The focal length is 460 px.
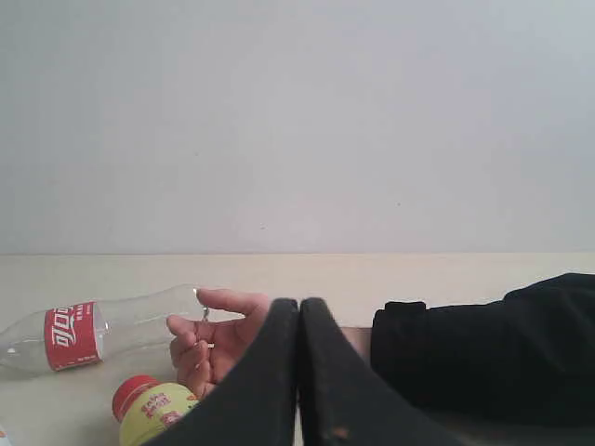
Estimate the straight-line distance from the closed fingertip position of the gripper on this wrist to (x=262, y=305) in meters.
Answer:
0.275

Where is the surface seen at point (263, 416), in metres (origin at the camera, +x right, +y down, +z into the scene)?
(-0.005, 0.031, 0.067)

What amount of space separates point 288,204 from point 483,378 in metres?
0.407

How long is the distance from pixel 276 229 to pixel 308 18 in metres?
0.312

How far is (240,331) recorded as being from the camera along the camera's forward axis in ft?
1.291

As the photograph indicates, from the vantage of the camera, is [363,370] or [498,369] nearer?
[363,370]

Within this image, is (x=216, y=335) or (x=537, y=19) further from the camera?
(x=537, y=19)

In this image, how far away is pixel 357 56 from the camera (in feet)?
2.045

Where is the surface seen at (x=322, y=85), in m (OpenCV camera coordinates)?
(0.037, -0.166, 0.640)

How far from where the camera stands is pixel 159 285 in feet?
2.144

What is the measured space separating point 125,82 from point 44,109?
0.132 m

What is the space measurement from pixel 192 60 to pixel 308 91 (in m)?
0.165

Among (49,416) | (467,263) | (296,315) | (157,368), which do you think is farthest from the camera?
(467,263)

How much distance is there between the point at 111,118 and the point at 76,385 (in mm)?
375

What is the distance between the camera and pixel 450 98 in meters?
0.636

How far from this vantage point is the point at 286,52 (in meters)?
0.626

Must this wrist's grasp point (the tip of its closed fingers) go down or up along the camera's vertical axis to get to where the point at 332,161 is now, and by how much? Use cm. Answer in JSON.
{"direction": "up", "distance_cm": 9.8}

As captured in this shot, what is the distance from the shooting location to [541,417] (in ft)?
1.163

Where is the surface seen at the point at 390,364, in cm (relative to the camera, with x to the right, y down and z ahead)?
(7.8, 13.1, 37.6)

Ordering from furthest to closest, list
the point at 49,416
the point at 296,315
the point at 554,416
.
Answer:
the point at 49,416, the point at 554,416, the point at 296,315

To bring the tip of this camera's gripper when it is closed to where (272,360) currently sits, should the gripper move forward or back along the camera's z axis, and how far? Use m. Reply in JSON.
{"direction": "back", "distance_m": 0.035}

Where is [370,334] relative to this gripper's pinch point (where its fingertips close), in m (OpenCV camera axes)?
(0.062, 0.077, 0.270)

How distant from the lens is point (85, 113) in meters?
0.672

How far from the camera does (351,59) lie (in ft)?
2.053

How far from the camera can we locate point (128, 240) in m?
0.743

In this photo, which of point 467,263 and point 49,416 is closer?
point 49,416

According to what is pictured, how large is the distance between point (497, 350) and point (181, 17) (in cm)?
54.2
